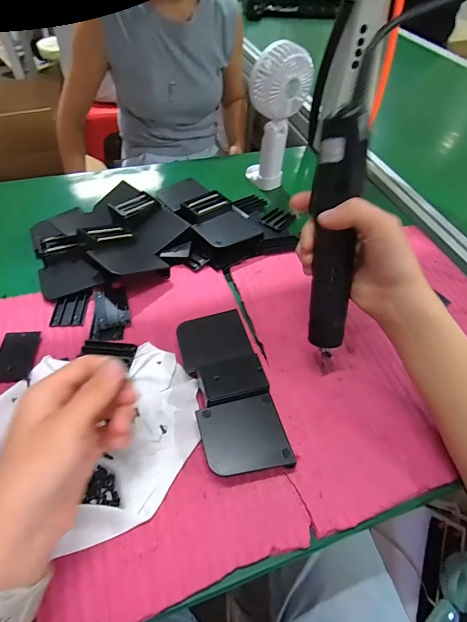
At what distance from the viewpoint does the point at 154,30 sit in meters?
0.72

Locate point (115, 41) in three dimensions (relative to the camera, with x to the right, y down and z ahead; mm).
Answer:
(-244, -561, 734)

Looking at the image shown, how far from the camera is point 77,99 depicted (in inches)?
32.90

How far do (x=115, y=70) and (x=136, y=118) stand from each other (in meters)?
0.12

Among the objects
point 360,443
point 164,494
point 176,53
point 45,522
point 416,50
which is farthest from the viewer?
point 416,50

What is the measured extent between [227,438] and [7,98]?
1.97m

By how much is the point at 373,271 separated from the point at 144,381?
229 mm

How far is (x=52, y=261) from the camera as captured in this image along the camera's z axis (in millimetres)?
430

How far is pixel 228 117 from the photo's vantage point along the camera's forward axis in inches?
39.24

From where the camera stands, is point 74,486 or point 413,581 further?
point 413,581

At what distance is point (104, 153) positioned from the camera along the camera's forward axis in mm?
1490

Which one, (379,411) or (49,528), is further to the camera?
(379,411)

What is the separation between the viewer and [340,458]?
31.3 centimetres

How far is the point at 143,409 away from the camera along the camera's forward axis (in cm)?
32.6

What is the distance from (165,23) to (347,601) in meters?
1.02

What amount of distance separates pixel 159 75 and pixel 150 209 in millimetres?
479

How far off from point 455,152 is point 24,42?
87.58 inches

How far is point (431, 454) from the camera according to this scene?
320 millimetres

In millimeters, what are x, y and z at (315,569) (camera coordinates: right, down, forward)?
(100, 314, 429)

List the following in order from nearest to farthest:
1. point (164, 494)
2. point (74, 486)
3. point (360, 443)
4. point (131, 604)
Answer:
point (74, 486) → point (131, 604) → point (164, 494) → point (360, 443)

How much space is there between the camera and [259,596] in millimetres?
568

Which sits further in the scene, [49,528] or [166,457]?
[166,457]

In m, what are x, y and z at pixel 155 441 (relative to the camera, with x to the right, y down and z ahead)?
(-0.069, 0.114, 0.309)
